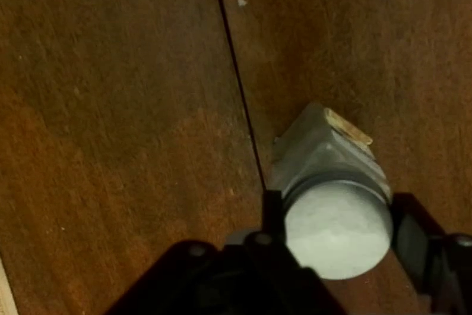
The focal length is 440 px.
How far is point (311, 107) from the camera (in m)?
0.254
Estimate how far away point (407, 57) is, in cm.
24.9
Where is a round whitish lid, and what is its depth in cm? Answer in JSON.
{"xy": [338, 214], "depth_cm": 16.1}
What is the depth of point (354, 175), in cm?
16.2
